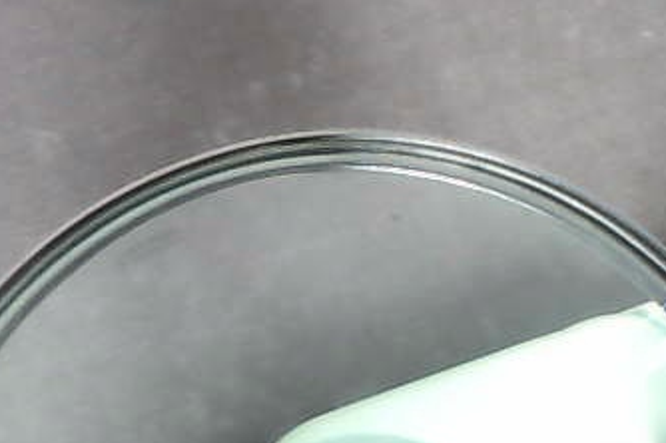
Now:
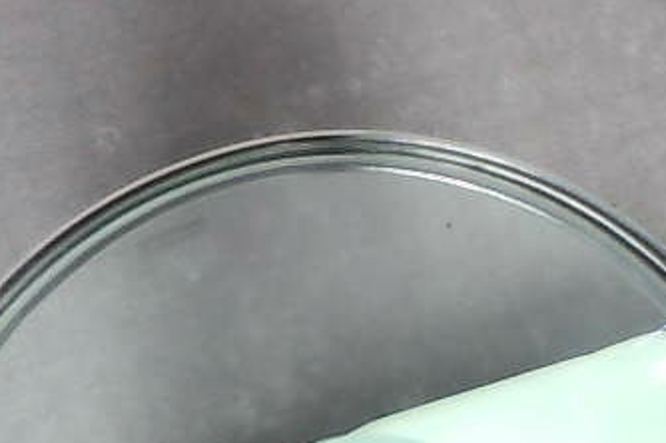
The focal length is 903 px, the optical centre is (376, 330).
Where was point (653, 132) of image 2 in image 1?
[595, 116]
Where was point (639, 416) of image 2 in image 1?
[579, 400]
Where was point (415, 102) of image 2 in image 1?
[357, 95]
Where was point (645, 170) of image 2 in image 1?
[588, 154]
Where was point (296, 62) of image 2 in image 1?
[235, 59]
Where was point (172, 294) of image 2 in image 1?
[118, 297]
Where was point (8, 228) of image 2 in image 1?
out of view
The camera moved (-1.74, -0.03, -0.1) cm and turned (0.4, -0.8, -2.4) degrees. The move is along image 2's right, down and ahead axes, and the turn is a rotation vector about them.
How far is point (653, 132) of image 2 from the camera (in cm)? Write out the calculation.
Match in image 1: (595, 116)
Lens distortion: small
Without the rotation = (595, 116) rotated by (-0.4, 0.8, 2.4) degrees = (617, 132)
Shift in x = 617 - 653 = -36 px
Pixels from centre = 617 - 376 = 241 px
Depth = (focal length * move right - pixels from centre * move ahead) / shift = (903 * (-1.74) - 241 * (-0.1)) / (-36) = (-1571.22 - (-24.1)) / (-36) = -1547.12 / (-36) = 43.0 cm
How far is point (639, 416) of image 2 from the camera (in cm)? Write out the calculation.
Match in image 1: (579, 400)
Lens distortion: small
Without the rotation = (579, 400) rotated by (-0.4, 0.8, 2.4) degrees = (589, 415)
Shift in x = 589 - 639 = -50 px
Pixels from centre = 589 - 376 = 213 px
Depth = (focal length * move right - pixels from centre * move ahead) / shift = (903 * (-1.74) - 213 * (-0.1)) / (-50) = (-1571.22 - (-21.3)) / (-50) = -1549.92 / (-50) = 31.0 cm
